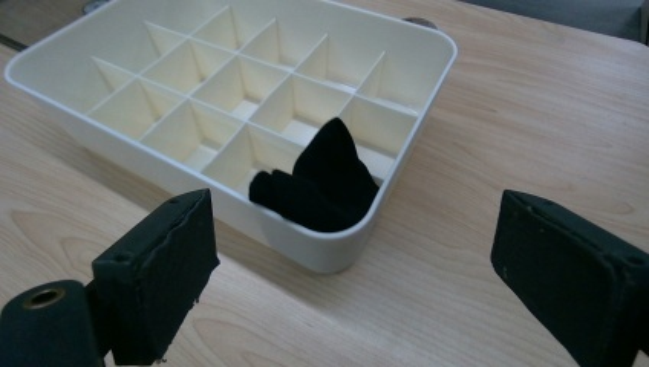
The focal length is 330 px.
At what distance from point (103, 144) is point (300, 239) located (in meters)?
0.170

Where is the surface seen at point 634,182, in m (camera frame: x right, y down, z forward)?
(0.248, 0.000, 0.264)

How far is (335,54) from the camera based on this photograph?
0.317m

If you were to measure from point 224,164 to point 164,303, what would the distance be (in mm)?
178

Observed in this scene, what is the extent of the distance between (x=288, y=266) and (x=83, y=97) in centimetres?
24.2

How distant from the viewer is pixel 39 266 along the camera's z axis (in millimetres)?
238

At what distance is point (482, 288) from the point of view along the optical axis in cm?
22.2

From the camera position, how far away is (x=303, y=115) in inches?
12.12

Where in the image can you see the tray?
(440,69)

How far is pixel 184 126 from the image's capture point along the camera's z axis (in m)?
0.266

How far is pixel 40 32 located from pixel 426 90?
456 mm

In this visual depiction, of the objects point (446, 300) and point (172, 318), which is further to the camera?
point (446, 300)

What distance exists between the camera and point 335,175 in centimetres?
21.4

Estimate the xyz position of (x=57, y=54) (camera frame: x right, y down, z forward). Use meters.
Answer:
(-0.214, -0.104, 0.266)

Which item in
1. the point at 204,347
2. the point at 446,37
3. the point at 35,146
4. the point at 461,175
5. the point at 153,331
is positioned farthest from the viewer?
the point at 35,146

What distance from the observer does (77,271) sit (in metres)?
0.235

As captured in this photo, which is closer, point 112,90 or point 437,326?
point 437,326

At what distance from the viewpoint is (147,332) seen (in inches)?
2.45
